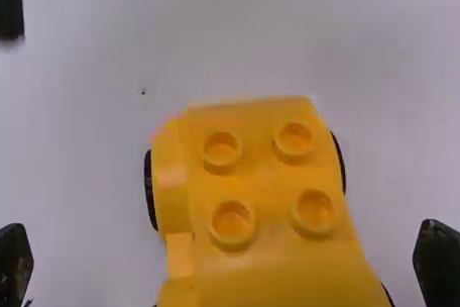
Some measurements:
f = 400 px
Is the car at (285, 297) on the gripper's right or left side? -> Right.
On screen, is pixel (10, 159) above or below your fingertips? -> Above.
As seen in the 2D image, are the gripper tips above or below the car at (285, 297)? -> Above.
